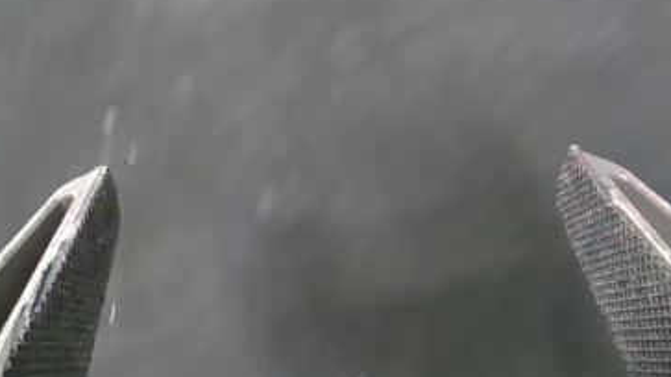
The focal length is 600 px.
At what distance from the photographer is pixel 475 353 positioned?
215mm

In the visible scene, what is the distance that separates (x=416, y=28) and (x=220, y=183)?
119mm

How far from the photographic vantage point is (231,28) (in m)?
0.30

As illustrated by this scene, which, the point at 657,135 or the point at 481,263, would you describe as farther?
the point at 657,135

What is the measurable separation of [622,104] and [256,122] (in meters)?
0.16

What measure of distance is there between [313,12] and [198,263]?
0.14 meters

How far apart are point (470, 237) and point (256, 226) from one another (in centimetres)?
8.6

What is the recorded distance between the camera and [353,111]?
10.57 inches

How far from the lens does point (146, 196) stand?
10.10 inches

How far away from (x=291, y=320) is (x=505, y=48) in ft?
0.51

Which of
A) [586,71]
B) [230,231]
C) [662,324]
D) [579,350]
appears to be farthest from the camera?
[586,71]

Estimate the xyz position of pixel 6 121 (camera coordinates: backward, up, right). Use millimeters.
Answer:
(-284, 34, -163)

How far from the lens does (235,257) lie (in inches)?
9.43

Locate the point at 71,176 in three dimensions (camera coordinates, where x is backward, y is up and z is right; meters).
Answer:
(-0.265, 0.006, -0.121)

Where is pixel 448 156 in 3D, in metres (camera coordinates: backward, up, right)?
(-0.253, 0.013, 0.046)

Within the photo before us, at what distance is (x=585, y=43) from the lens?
27.6 centimetres

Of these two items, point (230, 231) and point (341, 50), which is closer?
point (230, 231)

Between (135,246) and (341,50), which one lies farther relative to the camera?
(341,50)

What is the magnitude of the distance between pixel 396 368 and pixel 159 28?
0.21 m

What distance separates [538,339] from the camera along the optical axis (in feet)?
0.71

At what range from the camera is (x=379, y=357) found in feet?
0.71

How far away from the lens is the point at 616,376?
20.9 centimetres

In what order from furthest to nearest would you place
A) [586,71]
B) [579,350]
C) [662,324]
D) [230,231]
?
[586,71]
[230,231]
[579,350]
[662,324]
